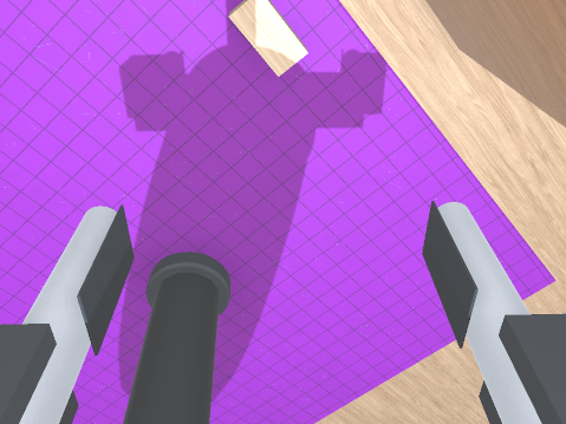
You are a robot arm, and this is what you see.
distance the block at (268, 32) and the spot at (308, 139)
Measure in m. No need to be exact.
Approximately 0.11 meters.
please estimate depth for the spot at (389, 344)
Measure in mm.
Approximately 631 millimeters.
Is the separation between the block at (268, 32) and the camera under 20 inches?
Yes.
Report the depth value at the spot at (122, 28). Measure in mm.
Approximately 409 millimeters.
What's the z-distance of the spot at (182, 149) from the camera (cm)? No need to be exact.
Approximately 47 centimeters.
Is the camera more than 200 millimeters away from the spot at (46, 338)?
No.
